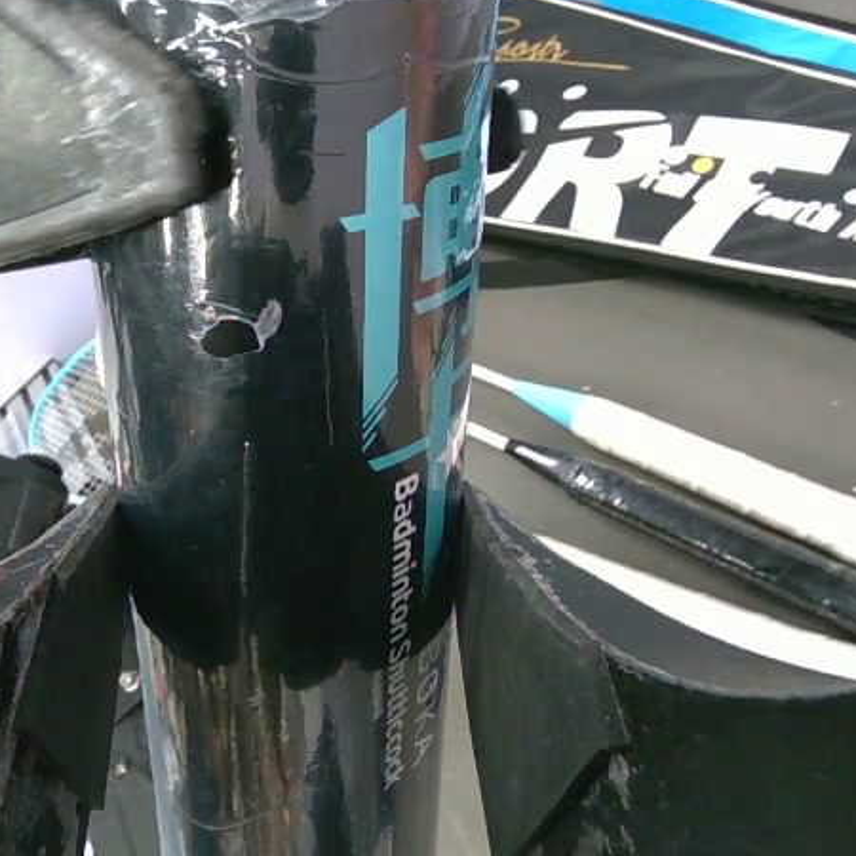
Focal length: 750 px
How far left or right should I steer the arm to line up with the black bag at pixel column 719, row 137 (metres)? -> 0.25 m right.
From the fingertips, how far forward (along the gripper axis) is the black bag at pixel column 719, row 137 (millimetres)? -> About 332 mm.
